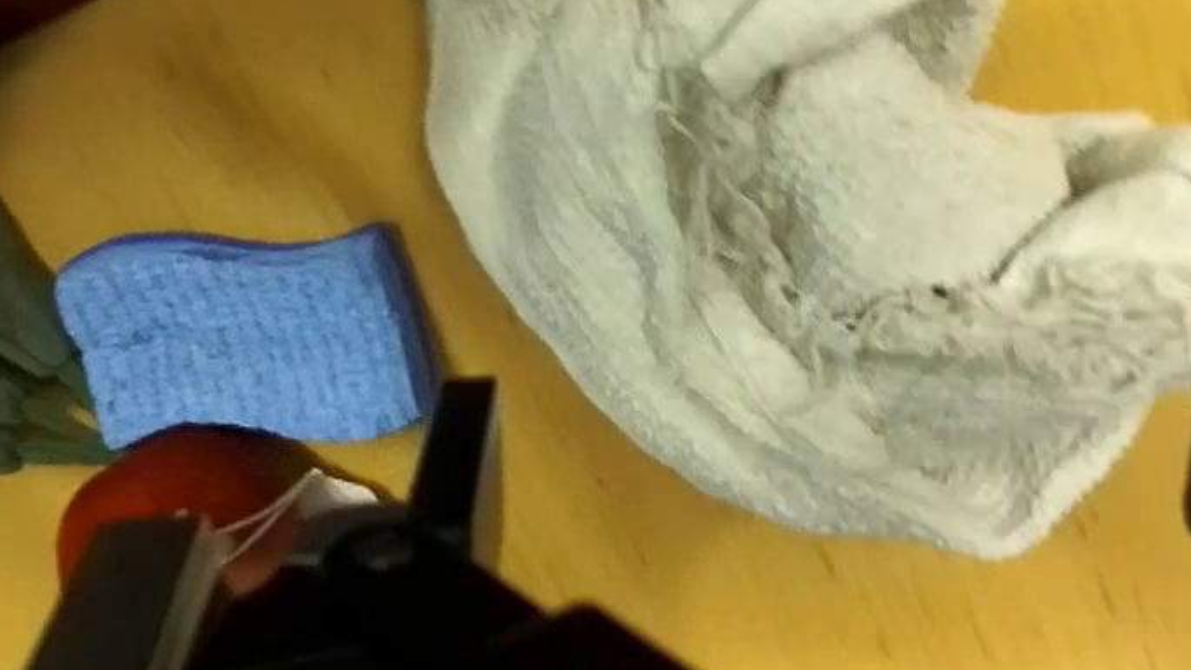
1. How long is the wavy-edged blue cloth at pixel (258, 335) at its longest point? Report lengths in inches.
About 4.4 in
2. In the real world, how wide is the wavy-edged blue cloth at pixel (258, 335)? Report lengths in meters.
About 0.059 m
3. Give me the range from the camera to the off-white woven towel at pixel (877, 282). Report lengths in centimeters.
About 28.0 cm
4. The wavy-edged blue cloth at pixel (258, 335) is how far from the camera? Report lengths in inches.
About 15.7 in
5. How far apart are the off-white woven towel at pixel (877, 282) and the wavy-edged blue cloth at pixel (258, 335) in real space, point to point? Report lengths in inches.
About 8.2 in
